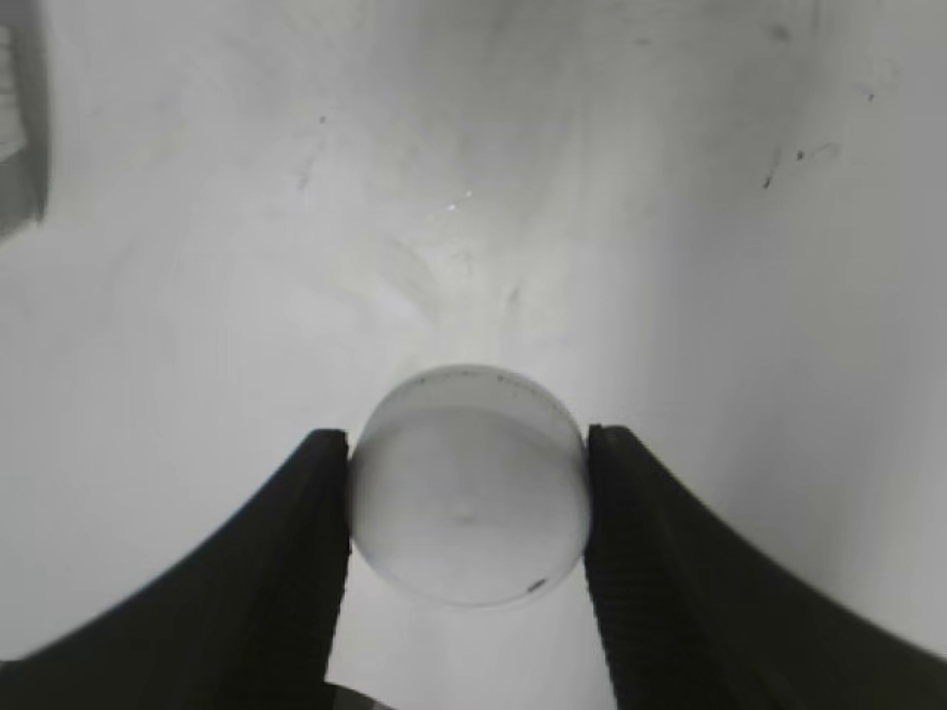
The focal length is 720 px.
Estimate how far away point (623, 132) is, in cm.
18.1
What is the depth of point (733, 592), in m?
0.073
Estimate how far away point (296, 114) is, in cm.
18.3
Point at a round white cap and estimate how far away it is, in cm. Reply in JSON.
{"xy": [469, 505], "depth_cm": 11.1}
